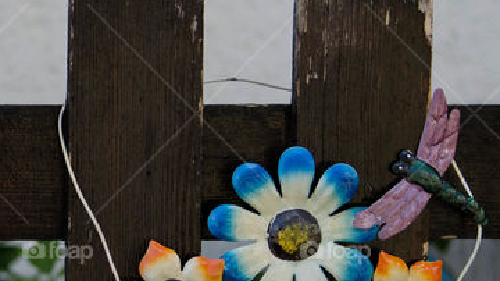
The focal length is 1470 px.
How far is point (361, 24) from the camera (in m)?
0.929
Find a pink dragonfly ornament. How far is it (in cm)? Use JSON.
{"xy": [422, 177], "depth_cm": 91.6}
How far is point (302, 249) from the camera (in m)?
0.913
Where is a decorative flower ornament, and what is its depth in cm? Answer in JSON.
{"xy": [293, 234], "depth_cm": 91.1}
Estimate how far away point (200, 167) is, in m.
0.922
